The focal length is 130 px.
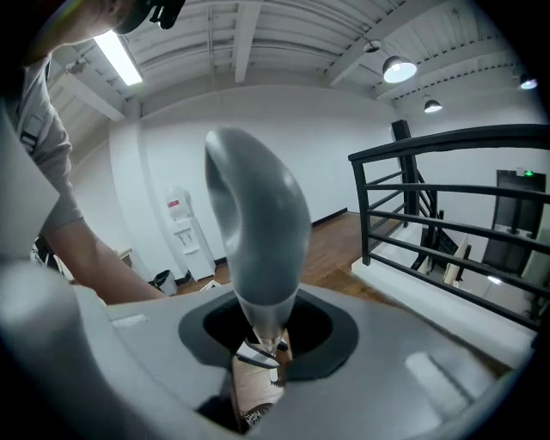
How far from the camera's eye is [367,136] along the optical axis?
7.880 feet

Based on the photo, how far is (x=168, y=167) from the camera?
1.51m

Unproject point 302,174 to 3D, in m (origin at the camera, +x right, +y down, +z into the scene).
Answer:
(0.521, -0.710, 2.095)

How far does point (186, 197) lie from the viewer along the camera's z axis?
5.337 ft

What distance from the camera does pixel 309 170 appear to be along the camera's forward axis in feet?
6.95

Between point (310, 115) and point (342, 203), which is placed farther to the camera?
point (342, 203)

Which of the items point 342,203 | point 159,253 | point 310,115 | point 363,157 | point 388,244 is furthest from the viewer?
point 342,203

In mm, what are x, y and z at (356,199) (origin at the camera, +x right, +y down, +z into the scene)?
(1846, -378, 2545)

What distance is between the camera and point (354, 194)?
2.50 meters

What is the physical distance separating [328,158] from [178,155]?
2496mm

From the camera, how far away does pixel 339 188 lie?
236.5 cm

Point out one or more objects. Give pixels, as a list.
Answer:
- handle (258,232)

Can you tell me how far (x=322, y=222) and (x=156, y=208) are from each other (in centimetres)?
277.3

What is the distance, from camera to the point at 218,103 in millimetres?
1522

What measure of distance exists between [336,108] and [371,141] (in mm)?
1258

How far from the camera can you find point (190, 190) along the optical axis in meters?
1.66

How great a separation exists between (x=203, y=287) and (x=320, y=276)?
1443 mm

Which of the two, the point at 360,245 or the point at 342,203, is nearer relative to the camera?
the point at 360,245
